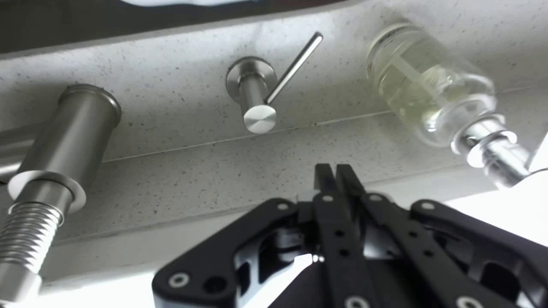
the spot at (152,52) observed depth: 283 millimeters.
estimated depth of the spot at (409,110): 264 millimeters.
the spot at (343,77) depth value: 334 millimeters.
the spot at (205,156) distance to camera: 343 millimeters.
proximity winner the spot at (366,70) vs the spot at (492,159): The spot at (492,159).
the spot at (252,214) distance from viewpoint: 116 millimeters.
